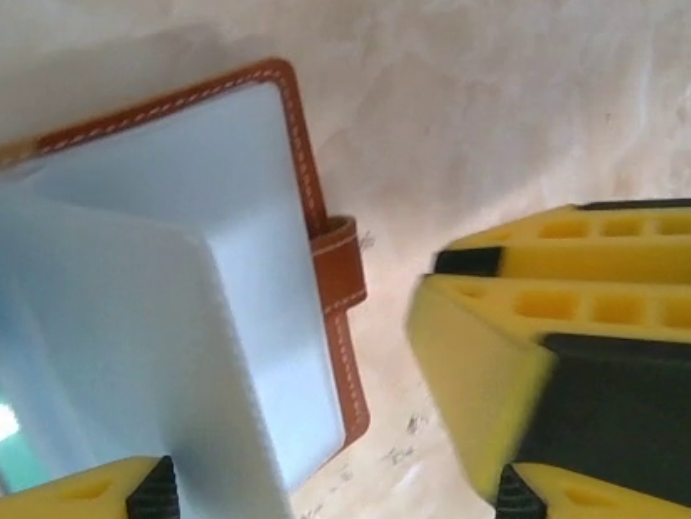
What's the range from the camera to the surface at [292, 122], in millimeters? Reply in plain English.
From the lens, the surface at [292, 122] is about 154 mm away.
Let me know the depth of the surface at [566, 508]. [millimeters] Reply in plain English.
Along the camera's viewing axis, the surface at [566, 508] is 75 mm out.
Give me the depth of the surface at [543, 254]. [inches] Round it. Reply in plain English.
From where the picture was taken, the surface at [543, 254] is about 5 in away.
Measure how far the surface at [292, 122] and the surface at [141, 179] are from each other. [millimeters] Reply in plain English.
The distance of the surface at [292, 122] from the surface at [141, 179] is about 46 mm.
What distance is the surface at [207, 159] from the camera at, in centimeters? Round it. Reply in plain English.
From the lens, the surface at [207, 159] is about 13 cm away.
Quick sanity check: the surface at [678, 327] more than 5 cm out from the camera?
yep
